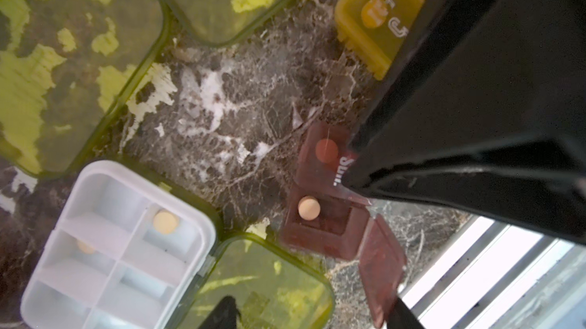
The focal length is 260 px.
The sideways direction that takes the gripper toward the lime lid at <53, 20> is left.
The white divided pillbox tray at <100, 300> is the target; the vertical direction the lime lid at <53, 20> needs to travel in the image is down.
Direction to move the gripper sideways, toward the white divided pillbox tray at <100, 300>: left.
